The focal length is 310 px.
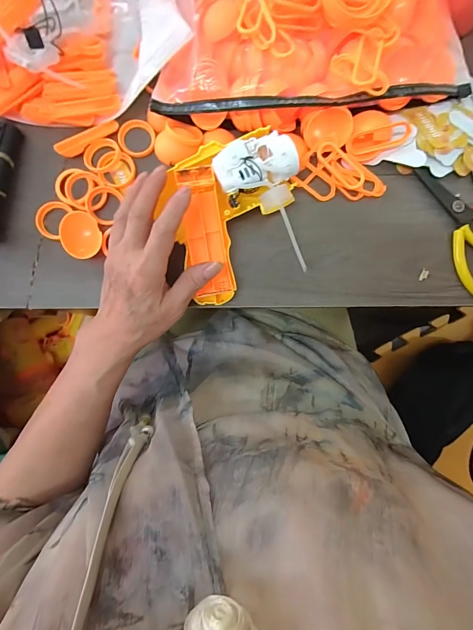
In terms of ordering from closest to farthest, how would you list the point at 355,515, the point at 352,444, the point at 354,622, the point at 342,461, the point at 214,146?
the point at 354,622, the point at 355,515, the point at 342,461, the point at 352,444, the point at 214,146

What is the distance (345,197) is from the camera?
30.6cm

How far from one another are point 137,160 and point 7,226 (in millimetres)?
136

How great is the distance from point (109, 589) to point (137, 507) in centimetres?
3.8

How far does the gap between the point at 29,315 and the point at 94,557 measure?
0.64 m

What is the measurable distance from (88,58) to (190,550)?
410 mm

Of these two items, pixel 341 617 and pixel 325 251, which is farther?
pixel 325 251

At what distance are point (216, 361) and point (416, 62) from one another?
34.9cm

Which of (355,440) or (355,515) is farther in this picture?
(355,440)

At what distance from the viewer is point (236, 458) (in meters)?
0.21

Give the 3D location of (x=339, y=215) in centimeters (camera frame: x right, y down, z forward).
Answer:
(10.1, -9.8, 30.6)

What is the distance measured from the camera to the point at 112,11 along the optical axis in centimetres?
30.2

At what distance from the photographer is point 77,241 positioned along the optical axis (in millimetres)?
285

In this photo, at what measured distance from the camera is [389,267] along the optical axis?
308 millimetres

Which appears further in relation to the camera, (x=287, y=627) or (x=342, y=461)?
(x=342, y=461)

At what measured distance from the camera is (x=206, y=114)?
0.30 m

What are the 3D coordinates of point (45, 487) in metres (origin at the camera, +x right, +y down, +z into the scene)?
(-0.162, 0.146, 0.264)

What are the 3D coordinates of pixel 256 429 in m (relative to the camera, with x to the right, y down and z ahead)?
(0.016, 0.092, 0.250)

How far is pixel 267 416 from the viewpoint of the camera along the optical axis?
0.878 ft

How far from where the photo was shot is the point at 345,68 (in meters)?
0.28

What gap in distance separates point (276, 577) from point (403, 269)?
275mm

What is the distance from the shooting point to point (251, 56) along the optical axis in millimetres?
280

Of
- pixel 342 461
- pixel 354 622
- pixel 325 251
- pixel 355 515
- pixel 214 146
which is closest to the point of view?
pixel 354 622
